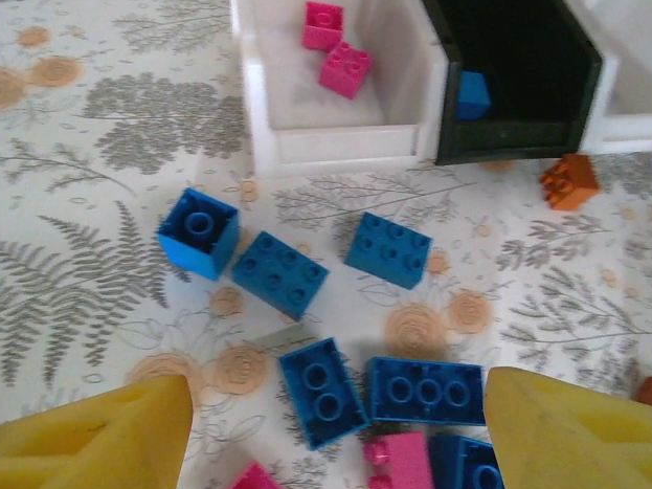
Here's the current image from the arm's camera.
> What's the as-the-crow-flies distance from the oblong blue brick at pixel (426, 391) to the surface at (264, 453) in millimeters? Roughly is fine. Leave out the unit.
92
> What's the as-the-crow-flies distance from the surface at (310, 195) to the surface at (14, 96) in millimeters? Roughly is fine. Leave out the unit.
212
> What's the as-the-crow-flies distance from the surface at (315, 104) to the surface at (581, 191) in millimeters? Roughly is fine. Leave out the unit.
206
> What's the as-the-crow-flies distance from the surface at (406, 216) to the surface at (7, 361) in millimeters? Roughly is fine. Leave out the unit.
248
